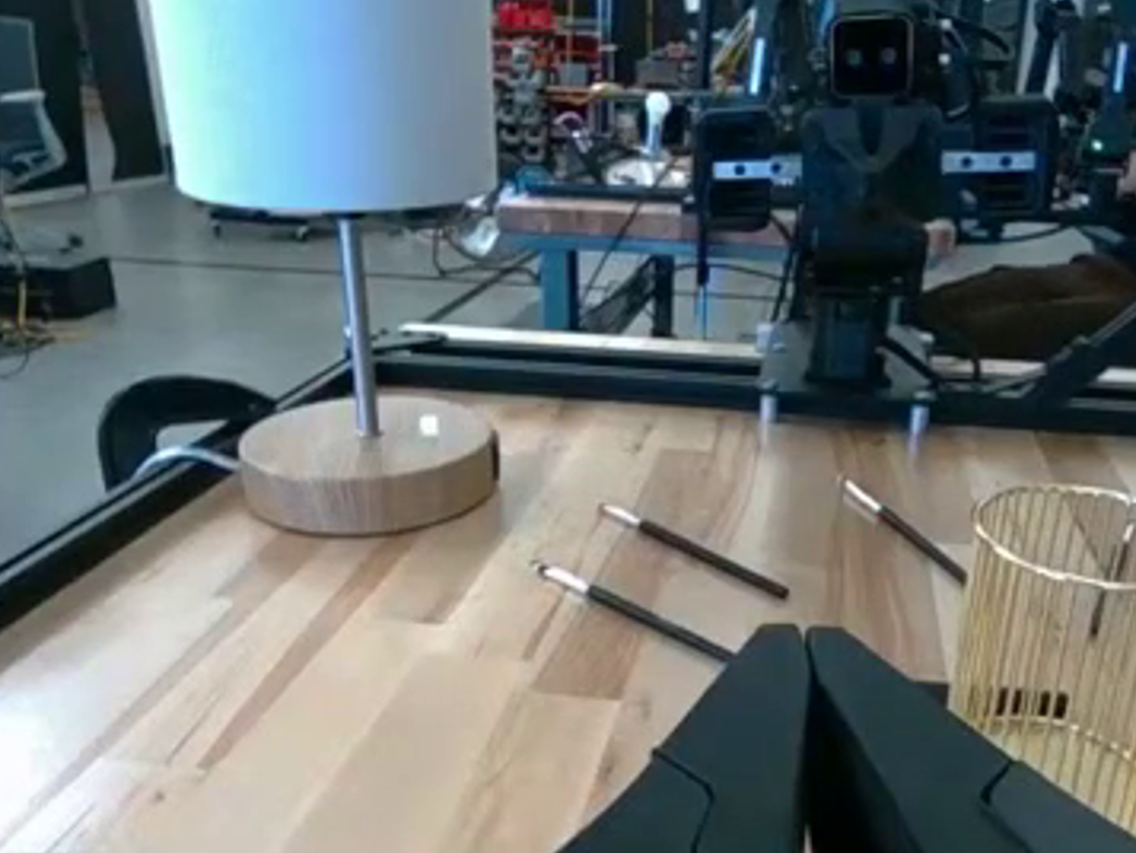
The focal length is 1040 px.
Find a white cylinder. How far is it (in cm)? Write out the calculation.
Position in the image: (316, 14)
Edges: (160, 66), (488, 66)
Apparent size = 488 - 160 = 328 px
Actual size: about 14.6 cm
Distance from the camera = focal length * actual size / apparent size = 1040 * 14.6 / 328 = 46.3 cm
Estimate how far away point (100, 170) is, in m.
5.164
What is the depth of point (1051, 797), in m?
0.070
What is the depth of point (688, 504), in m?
0.598
